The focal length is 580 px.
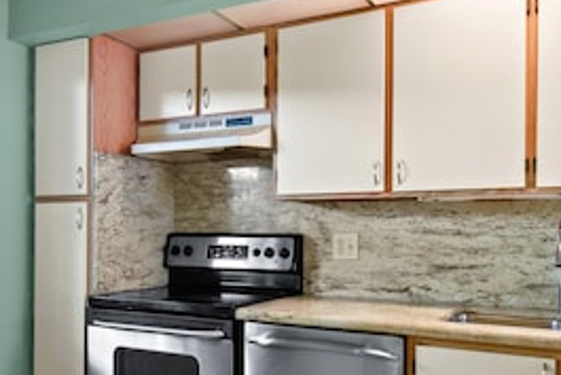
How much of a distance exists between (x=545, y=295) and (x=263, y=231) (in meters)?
1.32

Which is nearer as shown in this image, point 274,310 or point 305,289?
point 274,310

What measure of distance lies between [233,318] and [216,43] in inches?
52.9

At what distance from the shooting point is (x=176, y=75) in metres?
2.93

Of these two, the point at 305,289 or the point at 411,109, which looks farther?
the point at 305,289

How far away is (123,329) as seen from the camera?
2501 mm

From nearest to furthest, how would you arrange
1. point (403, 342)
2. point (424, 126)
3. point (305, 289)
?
point (403, 342) < point (424, 126) < point (305, 289)

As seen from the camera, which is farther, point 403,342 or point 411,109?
point 411,109

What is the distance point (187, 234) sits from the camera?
10.1 ft

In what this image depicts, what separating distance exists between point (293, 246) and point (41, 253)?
1.26 meters

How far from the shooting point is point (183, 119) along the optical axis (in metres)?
2.86

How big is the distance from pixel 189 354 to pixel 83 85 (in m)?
1.39

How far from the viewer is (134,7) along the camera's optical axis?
255 centimetres

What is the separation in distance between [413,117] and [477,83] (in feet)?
0.86

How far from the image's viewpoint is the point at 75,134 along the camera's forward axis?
9.12 feet

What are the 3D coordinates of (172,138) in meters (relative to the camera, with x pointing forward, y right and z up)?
(2.76, -0.52, 0.22)

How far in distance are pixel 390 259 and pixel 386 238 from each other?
0.10 meters

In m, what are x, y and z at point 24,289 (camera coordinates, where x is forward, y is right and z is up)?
(2.82, -1.30, -0.52)

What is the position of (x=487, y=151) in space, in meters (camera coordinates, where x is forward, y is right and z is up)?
(2.23, 0.78, 0.13)

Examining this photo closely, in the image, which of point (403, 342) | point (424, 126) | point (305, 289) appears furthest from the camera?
point (305, 289)

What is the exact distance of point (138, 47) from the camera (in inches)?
120

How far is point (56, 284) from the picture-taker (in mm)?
2769

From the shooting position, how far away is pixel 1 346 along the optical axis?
2.69 metres
